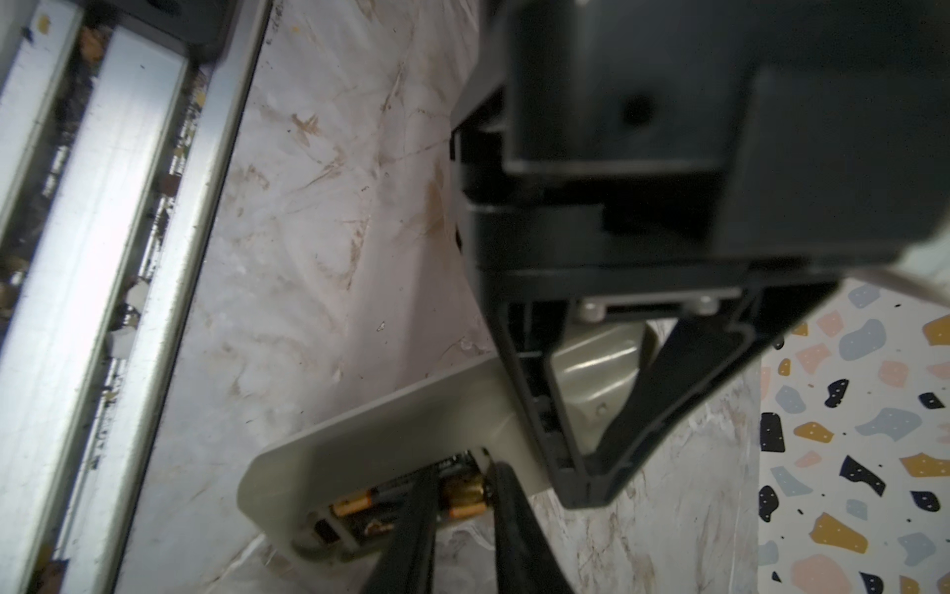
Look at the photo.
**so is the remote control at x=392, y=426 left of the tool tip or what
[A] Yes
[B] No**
[A] Yes

